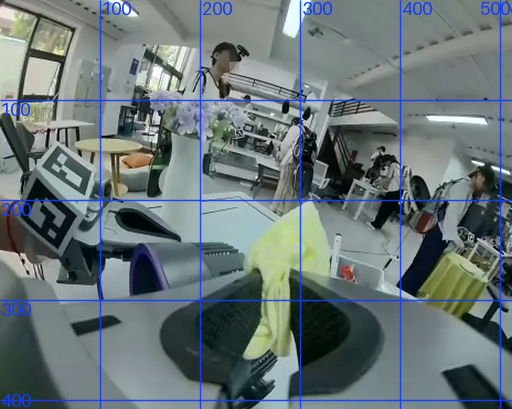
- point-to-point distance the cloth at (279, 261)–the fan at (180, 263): 0.07 m
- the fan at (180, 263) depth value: 0.11 m
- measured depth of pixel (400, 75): 1.63 m
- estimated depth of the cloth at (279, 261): 0.10 m
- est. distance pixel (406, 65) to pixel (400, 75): 0.47 m
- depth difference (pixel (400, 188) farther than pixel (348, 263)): 2.02 m
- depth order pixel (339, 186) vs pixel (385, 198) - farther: pixel (339, 186)
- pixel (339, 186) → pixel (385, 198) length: 1.15 m
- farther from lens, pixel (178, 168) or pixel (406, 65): pixel (406, 65)
